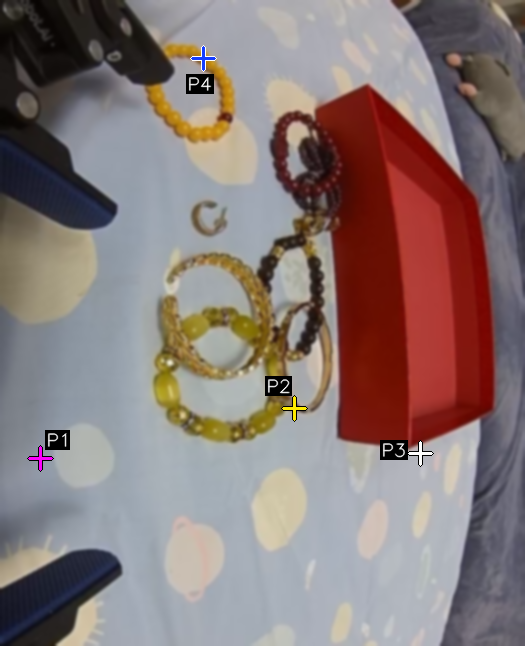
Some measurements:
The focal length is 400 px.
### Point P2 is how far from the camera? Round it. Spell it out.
twenty-one centimetres

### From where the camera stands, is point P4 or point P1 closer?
point P1

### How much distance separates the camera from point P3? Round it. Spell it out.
thirty-four centimetres

